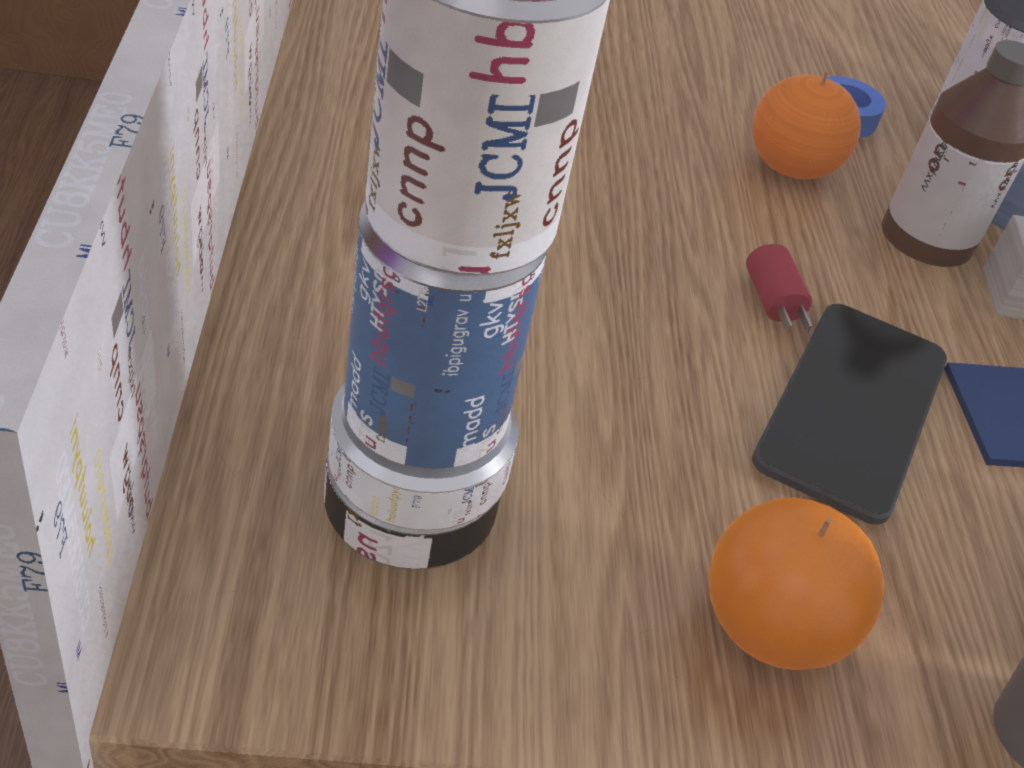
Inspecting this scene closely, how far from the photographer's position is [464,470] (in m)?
0.524

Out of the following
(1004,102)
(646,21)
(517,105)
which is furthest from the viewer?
(646,21)

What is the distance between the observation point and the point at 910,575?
61.3cm

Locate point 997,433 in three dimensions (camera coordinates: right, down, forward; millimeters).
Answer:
(278, 28, 691)

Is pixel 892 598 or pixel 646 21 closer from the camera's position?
pixel 892 598

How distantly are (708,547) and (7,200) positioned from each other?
1.566m

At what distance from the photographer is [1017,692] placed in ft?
1.759

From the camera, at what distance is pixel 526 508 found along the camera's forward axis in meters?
0.605

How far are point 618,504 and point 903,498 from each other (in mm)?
160

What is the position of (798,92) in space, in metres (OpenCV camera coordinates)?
(0.193, -0.196, 0.813)

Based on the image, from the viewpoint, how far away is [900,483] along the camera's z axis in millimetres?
647

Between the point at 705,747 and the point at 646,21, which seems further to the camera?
the point at 646,21

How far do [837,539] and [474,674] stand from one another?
17.0cm

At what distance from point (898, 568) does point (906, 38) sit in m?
0.592

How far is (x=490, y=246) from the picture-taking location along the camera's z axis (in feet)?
1.412

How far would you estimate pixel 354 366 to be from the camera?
0.500m

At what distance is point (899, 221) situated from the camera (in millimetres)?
806
